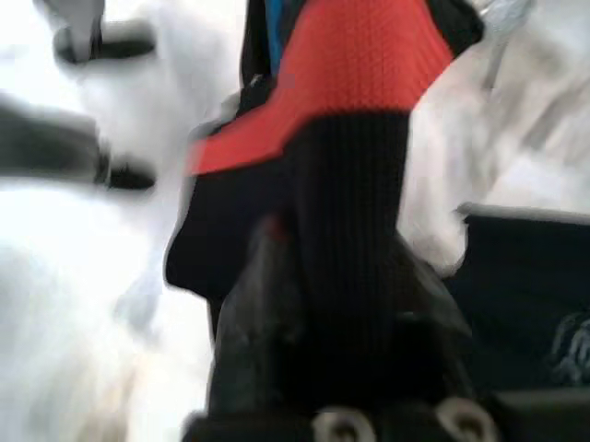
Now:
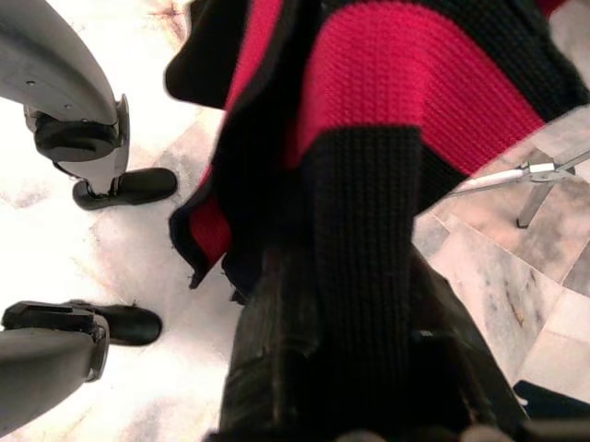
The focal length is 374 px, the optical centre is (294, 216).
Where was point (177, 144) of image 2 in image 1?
out of view
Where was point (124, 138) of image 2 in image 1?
out of view
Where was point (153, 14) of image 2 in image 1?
out of view
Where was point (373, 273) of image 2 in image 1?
on the gripper
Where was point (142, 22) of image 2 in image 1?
out of view
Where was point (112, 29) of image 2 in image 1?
out of view
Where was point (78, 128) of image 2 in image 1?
out of view
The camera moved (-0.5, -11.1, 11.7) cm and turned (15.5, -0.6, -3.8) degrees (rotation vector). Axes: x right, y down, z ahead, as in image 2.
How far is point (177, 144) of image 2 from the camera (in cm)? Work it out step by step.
Same point in image 1: out of view, so can't triangulate
Depth by eye ≈ 77.2 cm
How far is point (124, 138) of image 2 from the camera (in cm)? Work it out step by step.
Same point in image 1: out of view, so can't triangulate
Depth by eye ≈ 40.1 cm
